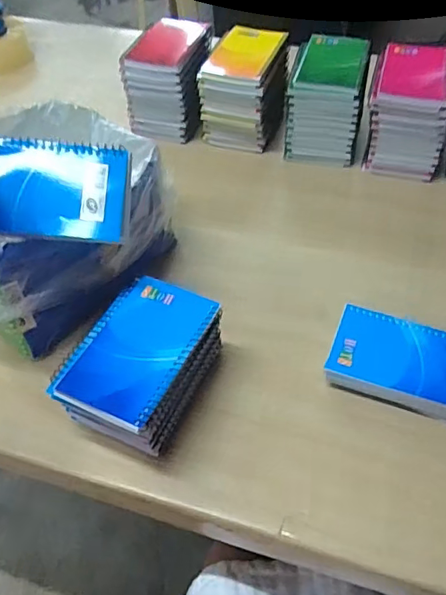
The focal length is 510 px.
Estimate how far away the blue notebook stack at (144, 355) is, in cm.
44.4
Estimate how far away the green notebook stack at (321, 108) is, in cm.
69.9
